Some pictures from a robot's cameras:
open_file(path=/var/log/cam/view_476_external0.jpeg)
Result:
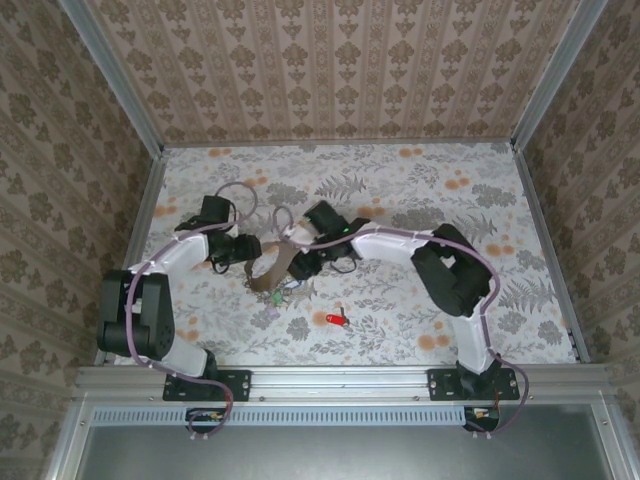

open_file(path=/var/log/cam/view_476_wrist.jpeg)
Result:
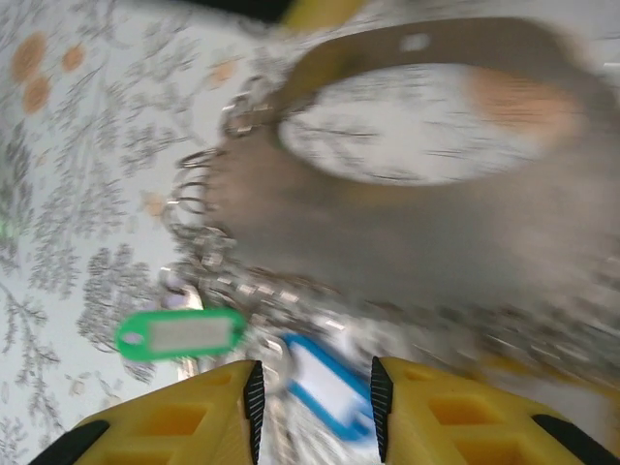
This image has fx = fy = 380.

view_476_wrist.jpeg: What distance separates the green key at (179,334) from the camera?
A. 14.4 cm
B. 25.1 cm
A

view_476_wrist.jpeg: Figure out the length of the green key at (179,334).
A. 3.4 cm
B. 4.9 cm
B

